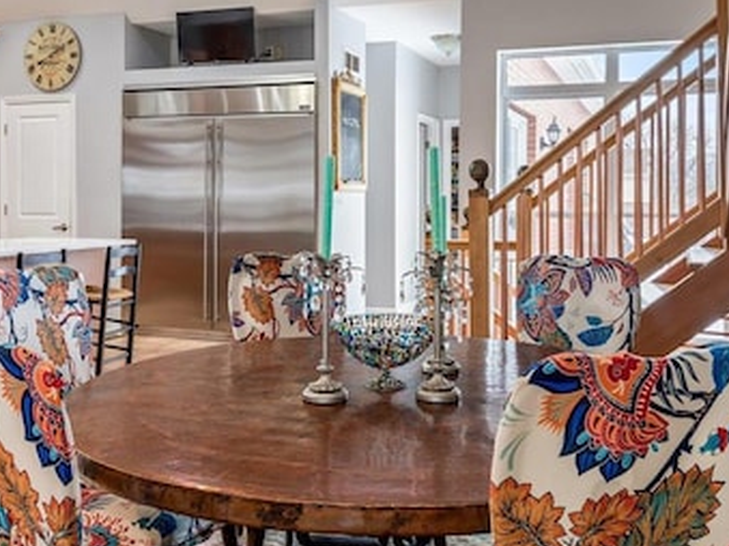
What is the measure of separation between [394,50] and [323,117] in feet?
6.70

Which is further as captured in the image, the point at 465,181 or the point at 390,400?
the point at 465,181

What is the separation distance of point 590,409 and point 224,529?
170 cm

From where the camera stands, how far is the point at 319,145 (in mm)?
6283

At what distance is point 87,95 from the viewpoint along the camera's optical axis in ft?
22.4

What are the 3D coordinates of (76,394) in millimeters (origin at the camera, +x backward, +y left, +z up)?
(-1842, 649, -271)

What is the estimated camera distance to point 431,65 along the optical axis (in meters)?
9.23

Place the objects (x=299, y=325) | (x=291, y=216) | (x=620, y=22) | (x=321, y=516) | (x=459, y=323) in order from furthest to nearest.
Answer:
(x=291, y=216) > (x=620, y=22) > (x=459, y=323) > (x=299, y=325) > (x=321, y=516)

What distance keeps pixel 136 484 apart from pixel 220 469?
0.13 m

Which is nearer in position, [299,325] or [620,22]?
[299,325]

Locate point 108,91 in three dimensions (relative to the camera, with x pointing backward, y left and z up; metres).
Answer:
(-6.76, 2.18, 1.55)

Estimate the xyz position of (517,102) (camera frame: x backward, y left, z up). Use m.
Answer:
(-5.96, -1.15, 1.29)

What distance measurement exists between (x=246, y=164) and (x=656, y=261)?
3.78 meters

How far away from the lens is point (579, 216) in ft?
12.2

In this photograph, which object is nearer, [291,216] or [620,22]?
[620,22]

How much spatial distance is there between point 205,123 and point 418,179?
2.99 meters

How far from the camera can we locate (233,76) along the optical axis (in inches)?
254

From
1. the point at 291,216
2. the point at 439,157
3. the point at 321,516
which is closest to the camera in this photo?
the point at 321,516

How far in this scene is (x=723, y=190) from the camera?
2705 mm

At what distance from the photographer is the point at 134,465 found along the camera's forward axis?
52.6 inches

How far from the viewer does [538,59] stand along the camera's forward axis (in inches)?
233

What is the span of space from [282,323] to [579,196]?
5.30 ft

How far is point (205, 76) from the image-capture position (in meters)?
6.51
